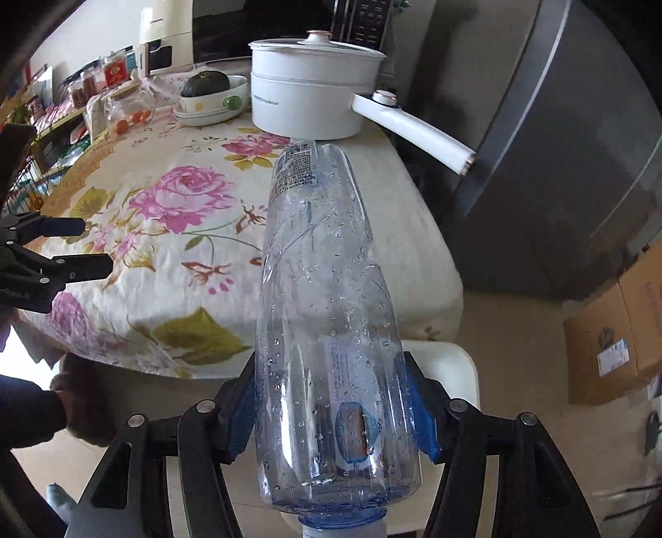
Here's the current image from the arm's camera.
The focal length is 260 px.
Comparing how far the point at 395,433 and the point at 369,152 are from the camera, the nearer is the point at 395,433.
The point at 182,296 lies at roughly 8.3 inches from the camera.
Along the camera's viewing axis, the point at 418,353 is 11.1 inches out.
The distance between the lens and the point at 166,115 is 16.8 inches.
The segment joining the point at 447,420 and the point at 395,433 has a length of 0.7 inches.
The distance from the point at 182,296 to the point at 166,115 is 22.5 inches.
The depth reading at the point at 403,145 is 27.7 inches.
